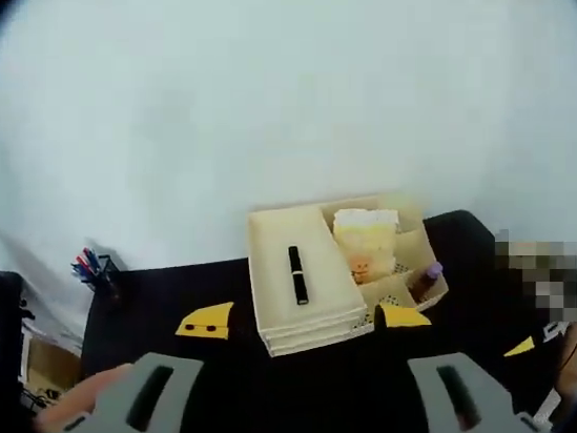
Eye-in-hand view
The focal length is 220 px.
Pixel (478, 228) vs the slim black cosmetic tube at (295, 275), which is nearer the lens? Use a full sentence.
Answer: Of pixel (478, 228) and the slim black cosmetic tube at (295, 275), nearest the camera position is the slim black cosmetic tube at (295, 275).
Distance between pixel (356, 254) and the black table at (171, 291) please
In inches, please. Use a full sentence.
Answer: Taking depth into account, pixel (356, 254) and the black table at (171, 291) are 15.4 inches apart.
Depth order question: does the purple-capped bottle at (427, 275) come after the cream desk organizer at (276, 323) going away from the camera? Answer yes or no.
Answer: Yes
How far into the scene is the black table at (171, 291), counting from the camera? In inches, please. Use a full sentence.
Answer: The z-distance from the camera to the black table at (171, 291) is 16.6 inches.
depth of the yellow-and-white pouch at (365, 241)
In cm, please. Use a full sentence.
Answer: Relative to the camera, the yellow-and-white pouch at (365, 241) sits at a depth of 36.2 centimetres.
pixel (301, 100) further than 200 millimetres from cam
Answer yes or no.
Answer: Yes
